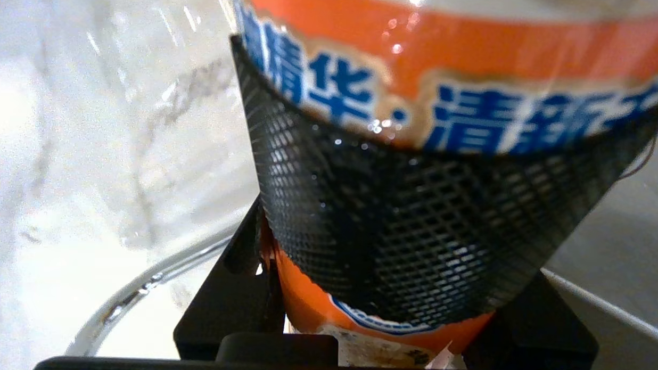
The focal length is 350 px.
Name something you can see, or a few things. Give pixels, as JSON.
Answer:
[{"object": "orange-and-yellow bottle", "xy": [450, 62]}]

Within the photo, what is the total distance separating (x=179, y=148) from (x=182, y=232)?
111mm

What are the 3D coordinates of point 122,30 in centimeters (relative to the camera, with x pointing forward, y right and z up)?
(37.4, -22.2, 16.6)

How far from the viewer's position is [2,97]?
0.354m

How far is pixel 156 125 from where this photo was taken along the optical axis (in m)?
0.408

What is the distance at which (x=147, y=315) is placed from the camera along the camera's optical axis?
19.11 inches

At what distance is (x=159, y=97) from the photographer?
1.318 ft

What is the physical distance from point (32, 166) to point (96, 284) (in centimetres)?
16.0

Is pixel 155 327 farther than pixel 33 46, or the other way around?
pixel 155 327

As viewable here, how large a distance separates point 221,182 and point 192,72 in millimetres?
137

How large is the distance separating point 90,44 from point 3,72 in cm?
8.3

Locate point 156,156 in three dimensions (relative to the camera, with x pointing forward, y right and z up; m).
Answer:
(0.417, -0.207, 0.034)

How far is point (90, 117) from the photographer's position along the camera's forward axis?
384mm

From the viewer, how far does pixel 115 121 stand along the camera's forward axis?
39.3 centimetres

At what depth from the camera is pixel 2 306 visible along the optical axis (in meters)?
0.409

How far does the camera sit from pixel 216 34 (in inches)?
16.11
